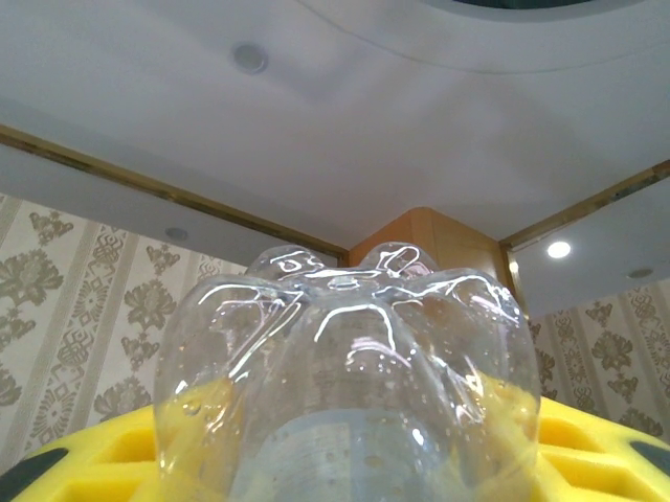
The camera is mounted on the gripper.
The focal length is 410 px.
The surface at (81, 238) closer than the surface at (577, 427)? Nope.
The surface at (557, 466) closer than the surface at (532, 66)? Yep.
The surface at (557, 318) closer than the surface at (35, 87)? Yep.
